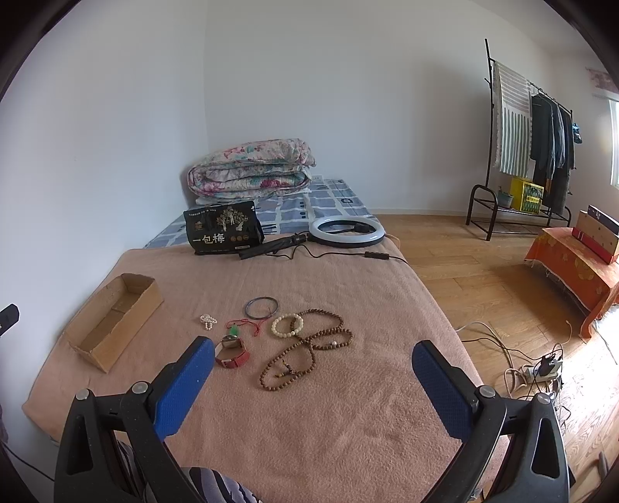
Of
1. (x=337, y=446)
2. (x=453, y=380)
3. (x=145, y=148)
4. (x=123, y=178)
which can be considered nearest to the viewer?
(x=453, y=380)

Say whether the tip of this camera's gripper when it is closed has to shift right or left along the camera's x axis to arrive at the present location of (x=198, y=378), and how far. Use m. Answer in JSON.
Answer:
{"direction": "left", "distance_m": 0.052}

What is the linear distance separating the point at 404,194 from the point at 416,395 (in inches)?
72.85

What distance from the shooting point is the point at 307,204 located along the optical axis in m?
1.147

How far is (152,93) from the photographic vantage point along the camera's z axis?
2.420ft

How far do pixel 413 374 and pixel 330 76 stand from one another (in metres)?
1.858

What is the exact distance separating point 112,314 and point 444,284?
1.329 m

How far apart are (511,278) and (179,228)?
1.835m

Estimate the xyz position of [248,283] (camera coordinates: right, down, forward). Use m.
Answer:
(-0.151, 0.036, 0.568)

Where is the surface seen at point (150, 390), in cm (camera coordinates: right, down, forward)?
(-5.9, 4.5, 6.4)

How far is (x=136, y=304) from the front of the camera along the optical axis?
0.409 metres

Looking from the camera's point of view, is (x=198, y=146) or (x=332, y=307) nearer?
(x=332, y=307)

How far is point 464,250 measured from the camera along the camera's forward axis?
52.98 inches

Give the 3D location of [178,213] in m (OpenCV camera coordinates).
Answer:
(-0.755, -0.314, 1.187)

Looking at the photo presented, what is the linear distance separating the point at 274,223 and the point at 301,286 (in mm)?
464

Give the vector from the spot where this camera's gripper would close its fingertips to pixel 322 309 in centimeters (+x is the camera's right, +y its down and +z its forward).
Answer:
(2.2, 4.6, 34.6)

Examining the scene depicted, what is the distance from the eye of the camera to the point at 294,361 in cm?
37.0

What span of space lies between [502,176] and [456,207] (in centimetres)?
57.2

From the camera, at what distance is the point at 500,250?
1.327 m

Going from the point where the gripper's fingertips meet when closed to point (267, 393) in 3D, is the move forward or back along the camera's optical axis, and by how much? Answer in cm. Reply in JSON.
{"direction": "forward", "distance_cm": 18.7}

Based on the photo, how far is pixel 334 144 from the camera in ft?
5.278

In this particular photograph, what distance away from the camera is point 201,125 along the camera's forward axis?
1377 millimetres

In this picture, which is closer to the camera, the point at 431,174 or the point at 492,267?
the point at 492,267

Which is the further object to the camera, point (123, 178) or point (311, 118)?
point (311, 118)

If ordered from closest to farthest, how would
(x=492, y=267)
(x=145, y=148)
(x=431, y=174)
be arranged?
1. (x=145, y=148)
2. (x=492, y=267)
3. (x=431, y=174)

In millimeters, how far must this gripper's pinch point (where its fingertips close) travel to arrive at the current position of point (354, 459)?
228

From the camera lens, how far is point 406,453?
0.220 metres
